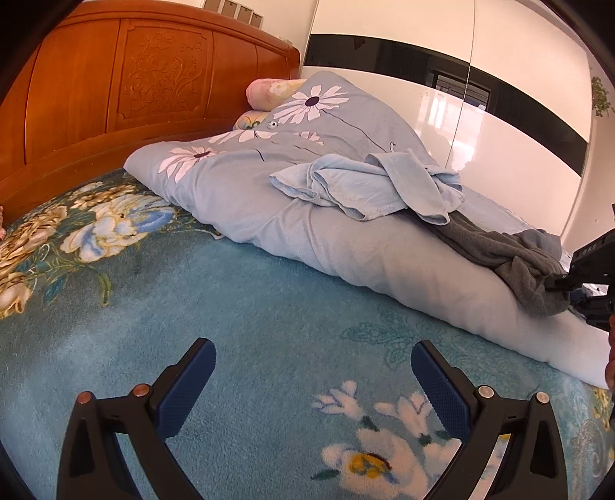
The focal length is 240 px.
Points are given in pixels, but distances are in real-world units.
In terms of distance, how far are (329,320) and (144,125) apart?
75.8cm

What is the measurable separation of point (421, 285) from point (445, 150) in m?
1.395

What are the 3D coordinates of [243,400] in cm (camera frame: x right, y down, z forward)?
(-4.3, 8.1, 12.8)

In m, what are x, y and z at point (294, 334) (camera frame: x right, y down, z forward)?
(-0.013, 0.049, 0.180)

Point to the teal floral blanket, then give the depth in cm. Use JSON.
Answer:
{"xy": [269, 327], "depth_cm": 18.0}

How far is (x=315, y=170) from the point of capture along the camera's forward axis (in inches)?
10.67

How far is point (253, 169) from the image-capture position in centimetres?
29.7

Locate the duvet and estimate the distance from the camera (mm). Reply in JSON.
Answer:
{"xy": [238, 185], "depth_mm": 267}

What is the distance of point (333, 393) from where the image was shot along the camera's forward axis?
0.472ft

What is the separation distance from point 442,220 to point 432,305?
0.135m

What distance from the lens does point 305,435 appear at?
11.7cm

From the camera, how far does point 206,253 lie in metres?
0.241

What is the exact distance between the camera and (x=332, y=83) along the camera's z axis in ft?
2.058

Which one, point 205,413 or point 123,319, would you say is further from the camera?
point 123,319

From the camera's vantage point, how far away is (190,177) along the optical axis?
274 millimetres

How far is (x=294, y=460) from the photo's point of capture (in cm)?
10.2

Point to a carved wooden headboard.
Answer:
(115, 89)

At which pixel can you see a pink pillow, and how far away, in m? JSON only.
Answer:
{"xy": [269, 92], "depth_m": 0.703}

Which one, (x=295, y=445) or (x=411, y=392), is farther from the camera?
(x=411, y=392)

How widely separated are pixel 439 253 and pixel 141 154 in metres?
0.531

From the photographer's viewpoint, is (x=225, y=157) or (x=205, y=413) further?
(x=225, y=157)
